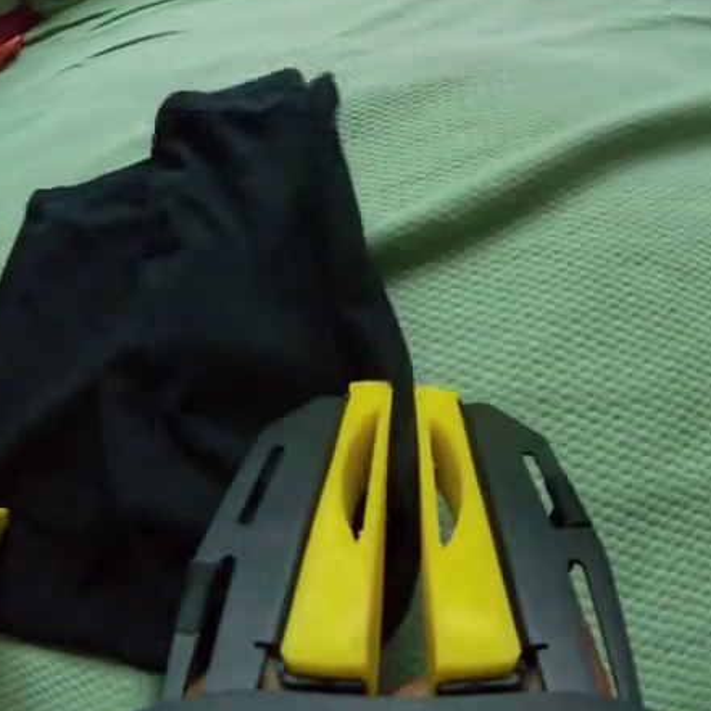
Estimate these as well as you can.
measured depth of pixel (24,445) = 0.256 m
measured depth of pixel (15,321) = 0.309 m
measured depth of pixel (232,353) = 0.245 m
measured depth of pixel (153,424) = 0.248 m
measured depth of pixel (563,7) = 0.481 m
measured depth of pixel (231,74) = 0.451 m
